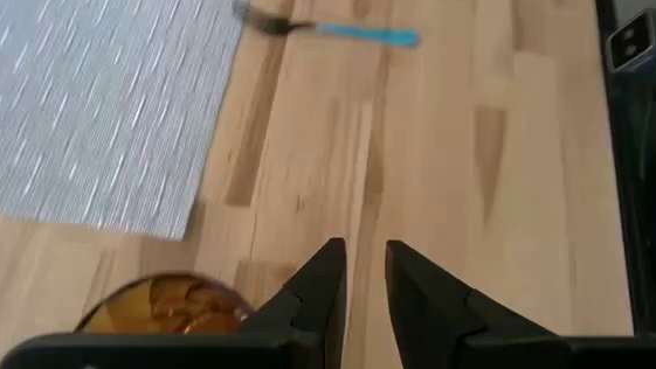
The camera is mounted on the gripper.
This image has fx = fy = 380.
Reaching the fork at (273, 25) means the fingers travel seven centimetres left, eight centimetres up and twenty-nine centimetres forward.
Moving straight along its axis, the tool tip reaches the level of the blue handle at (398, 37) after thirty-one centimetres.
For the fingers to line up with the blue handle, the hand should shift five centimetres right.
